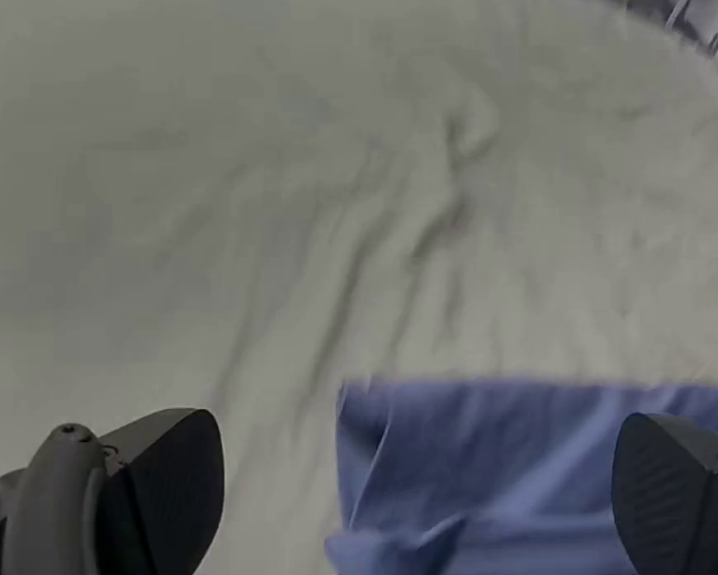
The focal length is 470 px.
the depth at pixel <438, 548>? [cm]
Depth: 18.4 cm.
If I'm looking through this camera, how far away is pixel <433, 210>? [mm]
Estimated at 306 mm.
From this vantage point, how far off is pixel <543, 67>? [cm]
Close to 48.9 cm.
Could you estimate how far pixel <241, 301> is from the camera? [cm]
Roughly 24.2 cm.
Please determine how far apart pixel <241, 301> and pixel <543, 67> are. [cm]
Approximately 46.2 cm.
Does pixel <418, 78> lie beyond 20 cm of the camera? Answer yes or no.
Yes.
